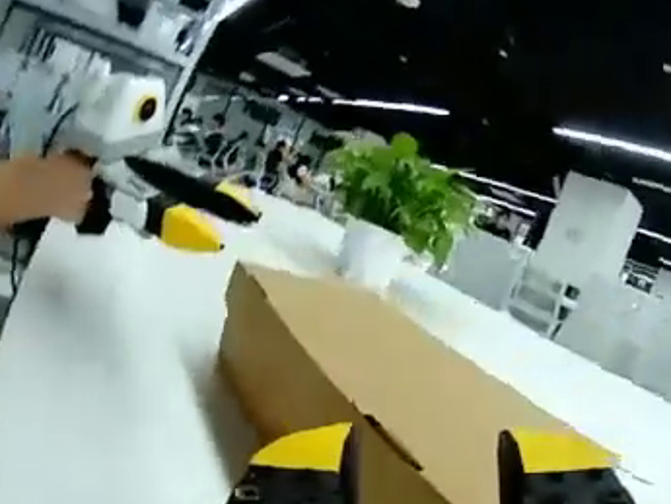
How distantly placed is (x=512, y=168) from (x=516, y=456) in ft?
18.635

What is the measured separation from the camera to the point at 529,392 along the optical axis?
1.807 feet

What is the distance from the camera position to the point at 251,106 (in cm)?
575.4

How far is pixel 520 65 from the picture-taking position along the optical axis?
326.1 cm

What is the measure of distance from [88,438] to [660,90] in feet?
11.961

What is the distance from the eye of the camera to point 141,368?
288 mm

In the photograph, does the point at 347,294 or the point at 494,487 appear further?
the point at 347,294

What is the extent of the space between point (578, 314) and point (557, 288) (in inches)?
100.53

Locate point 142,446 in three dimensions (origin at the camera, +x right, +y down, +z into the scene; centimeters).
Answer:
(-12.3, 11.6, 21.1)

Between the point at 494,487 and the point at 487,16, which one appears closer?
the point at 494,487

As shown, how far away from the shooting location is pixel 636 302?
95.5 cm

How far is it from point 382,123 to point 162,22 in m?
3.878

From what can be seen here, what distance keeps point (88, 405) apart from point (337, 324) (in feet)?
0.620

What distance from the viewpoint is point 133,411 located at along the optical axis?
0.238m

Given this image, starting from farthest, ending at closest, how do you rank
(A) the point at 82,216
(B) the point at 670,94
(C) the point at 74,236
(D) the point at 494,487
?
1. (B) the point at 670,94
2. (C) the point at 74,236
3. (A) the point at 82,216
4. (D) the point at 494,487

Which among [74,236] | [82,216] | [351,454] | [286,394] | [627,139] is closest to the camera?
[351,454]

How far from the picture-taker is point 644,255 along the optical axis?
15.462 feet

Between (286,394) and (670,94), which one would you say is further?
(670,94)

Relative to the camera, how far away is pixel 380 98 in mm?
5274

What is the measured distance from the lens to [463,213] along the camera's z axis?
86.4 cm

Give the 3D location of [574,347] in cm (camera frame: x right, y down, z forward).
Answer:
(69.3, 28.9, 103.6)

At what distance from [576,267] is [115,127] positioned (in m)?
6.102

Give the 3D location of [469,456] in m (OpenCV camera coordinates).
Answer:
(0.058, 0.096, 0.166)
